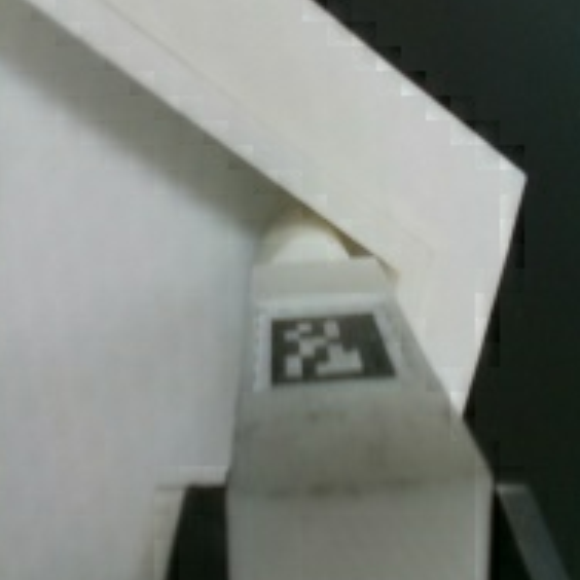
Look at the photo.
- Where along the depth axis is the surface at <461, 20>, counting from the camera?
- About 15.1cm from the camera.
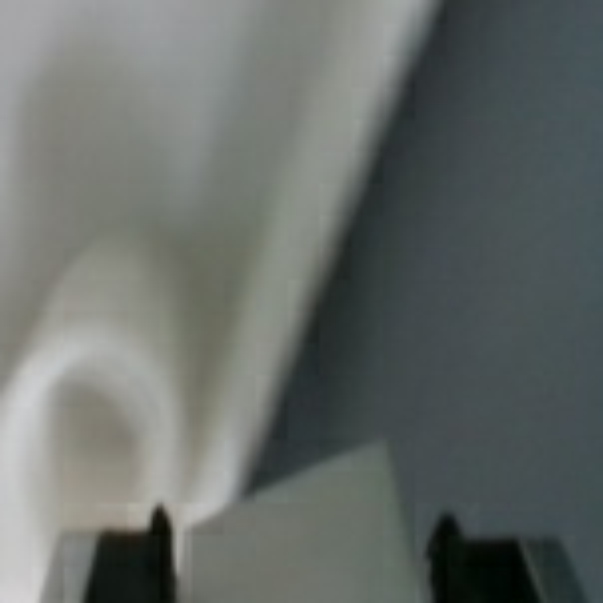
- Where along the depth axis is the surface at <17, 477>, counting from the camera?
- About 12.7cm from the camera.
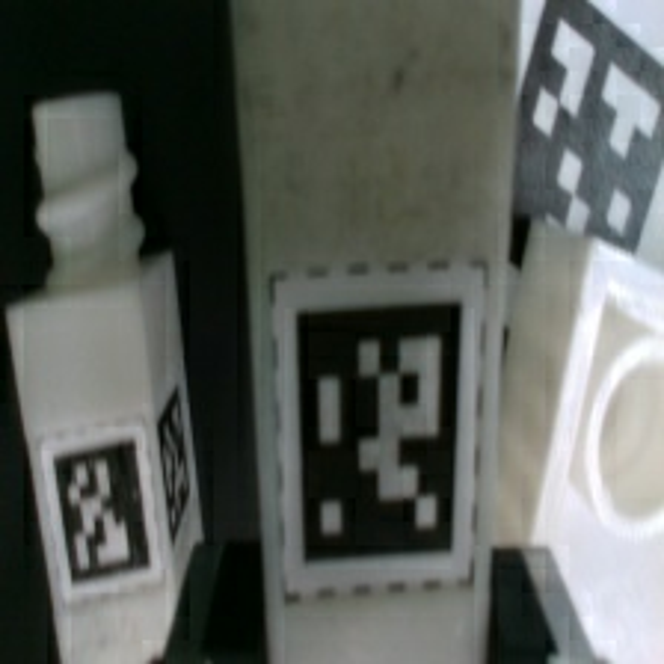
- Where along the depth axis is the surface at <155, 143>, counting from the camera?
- About 13.4cm from the camera.
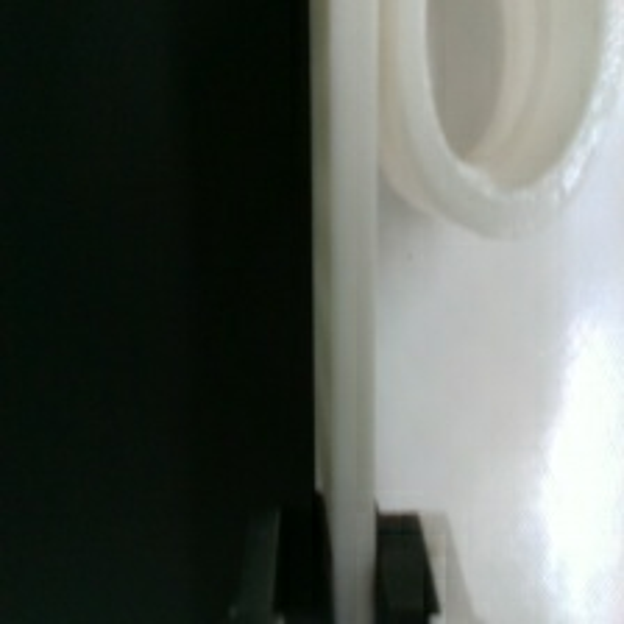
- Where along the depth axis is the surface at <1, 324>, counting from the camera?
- About 11.5cm from the camera.
